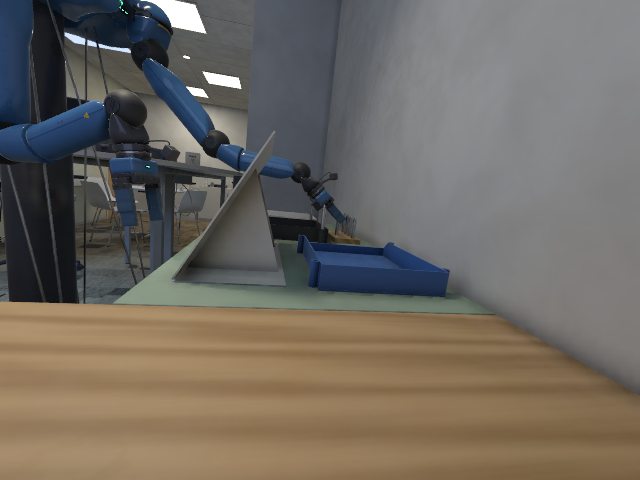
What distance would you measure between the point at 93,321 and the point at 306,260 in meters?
0.452

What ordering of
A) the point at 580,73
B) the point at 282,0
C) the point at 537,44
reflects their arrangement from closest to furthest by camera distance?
the point at 580,73 < the point at 537,44 < the point at 282,0

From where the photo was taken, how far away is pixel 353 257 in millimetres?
819

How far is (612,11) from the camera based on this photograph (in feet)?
1.204

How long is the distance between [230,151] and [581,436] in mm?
1046

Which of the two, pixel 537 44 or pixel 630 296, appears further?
pixel 537 44

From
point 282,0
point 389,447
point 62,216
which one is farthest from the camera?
point 282,0

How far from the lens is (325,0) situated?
195.9 cm

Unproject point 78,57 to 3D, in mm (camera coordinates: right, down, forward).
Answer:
(-3731, -2820, 4518)

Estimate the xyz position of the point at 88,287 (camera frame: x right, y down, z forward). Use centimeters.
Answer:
(-189.1, 38.8, 238.9)

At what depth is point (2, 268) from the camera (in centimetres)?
259.2

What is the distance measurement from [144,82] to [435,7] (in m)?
6.511

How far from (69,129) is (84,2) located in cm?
46.6

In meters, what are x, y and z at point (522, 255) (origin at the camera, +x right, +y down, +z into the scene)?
(0.324, 0.025, 0.467)

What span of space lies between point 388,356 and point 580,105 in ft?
1.389

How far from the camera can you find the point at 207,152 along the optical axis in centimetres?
102.8

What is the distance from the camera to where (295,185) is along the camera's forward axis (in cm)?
214.6

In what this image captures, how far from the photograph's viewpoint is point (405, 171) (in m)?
0.883

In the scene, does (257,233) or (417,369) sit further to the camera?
(257,233)

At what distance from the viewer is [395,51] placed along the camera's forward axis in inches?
40.30

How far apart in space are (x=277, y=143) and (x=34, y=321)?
1908 millimetres

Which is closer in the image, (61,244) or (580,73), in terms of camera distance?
(580,73)

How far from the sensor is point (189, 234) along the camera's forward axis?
5027mm
